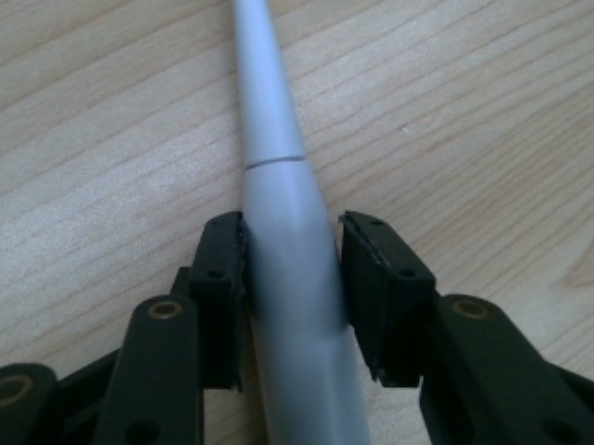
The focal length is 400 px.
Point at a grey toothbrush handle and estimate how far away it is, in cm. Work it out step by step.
Pixel: (294, 306)
Edge pixels: (248, 230), (326, 218)
Size in the image = √((326 − 248)² + (230 − 218)²) = 79 px
True size ≈ 1.8 cm
Distance = focal length × true size ÷ size in the image = 400 × 1.8 ÷ 79 = 9.1 cm
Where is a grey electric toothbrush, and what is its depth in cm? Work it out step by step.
Pixel: (286, 251)
Edge pixels: (248, 230), (326, 218)
Size in the image = √((326 − 248)² + (230 − 218)²) = 79 px
True size ≈ 1.8 cm
Distance = focal length × true size ÷ size in the image = 400 × 1.8 ÷ 79 = 9.1 cm
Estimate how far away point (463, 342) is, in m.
0.061
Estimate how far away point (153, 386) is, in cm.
5.4
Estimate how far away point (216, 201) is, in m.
0.113
